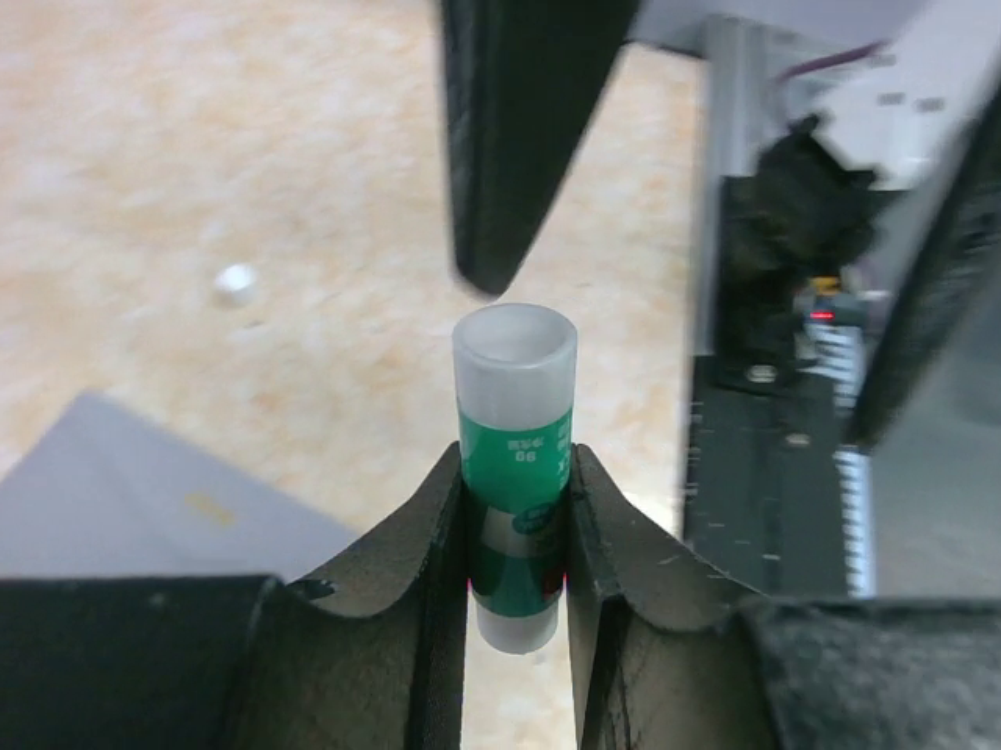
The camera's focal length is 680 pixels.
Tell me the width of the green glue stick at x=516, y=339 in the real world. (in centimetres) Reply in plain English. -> I'd estimate 2 cm.
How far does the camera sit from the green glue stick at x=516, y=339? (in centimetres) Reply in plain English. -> Around 11 cm.
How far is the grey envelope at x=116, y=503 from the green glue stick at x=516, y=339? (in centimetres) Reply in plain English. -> I get 38 cm.
